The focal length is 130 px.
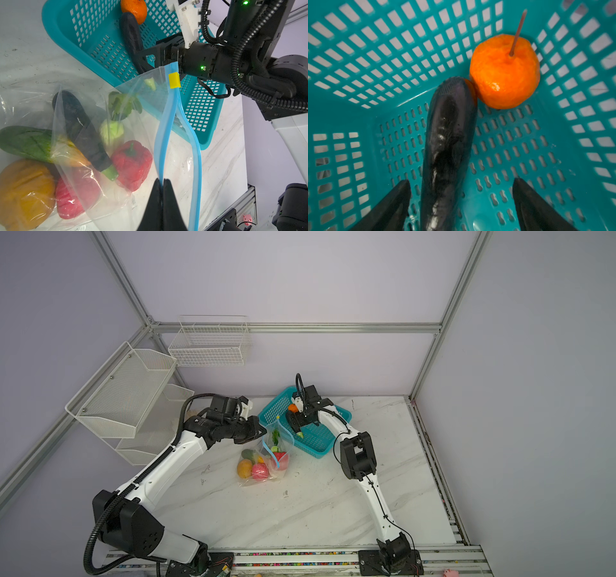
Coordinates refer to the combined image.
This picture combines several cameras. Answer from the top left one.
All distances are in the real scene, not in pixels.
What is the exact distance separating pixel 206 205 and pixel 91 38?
22.17 inches

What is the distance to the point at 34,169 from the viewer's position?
0.19 meters

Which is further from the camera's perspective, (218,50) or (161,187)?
(218,50)

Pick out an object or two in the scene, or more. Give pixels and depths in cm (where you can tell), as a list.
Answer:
- yellow-orange fruit (21, 193): 17.4 cm
- yellow slider (174, 80)
- light-blue zipper (165, 128)
- red pepper (131, 164)
- dark eggplant (82, 130)

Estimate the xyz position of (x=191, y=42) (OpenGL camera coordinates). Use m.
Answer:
(0.066, 0.117, -0.216)

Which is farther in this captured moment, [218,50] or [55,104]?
[55,104]

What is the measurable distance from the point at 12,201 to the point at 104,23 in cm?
30.7

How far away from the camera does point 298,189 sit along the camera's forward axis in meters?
0.23

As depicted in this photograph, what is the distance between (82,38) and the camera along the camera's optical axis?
24.1cm

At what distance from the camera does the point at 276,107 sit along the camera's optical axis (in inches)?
6.38

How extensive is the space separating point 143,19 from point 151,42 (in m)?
0.06

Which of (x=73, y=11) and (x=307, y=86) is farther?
(x=73, y=11)

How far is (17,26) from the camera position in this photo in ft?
0.72

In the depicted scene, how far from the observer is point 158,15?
328mm

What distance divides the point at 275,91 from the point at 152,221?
0.19 meters

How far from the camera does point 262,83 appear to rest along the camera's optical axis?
15.6 cm

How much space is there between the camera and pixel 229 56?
18.6 centimetres

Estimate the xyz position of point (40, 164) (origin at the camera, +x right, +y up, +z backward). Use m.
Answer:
(-0.164, -0.066, -0.202)
